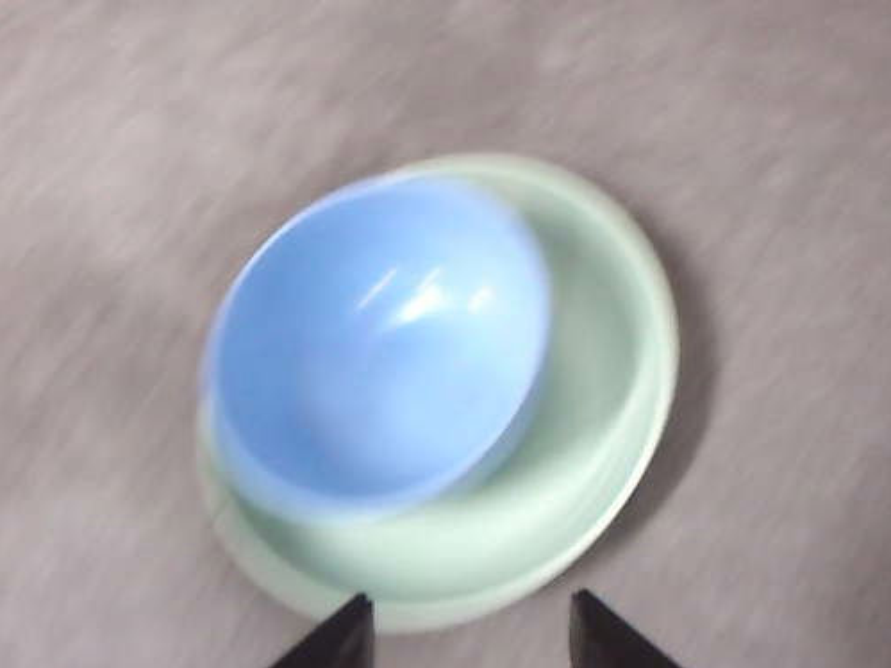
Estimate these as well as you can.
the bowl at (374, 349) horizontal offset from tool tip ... left 40 millimeters
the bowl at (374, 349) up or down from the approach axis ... down
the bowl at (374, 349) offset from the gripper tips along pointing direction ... 225 millimeters
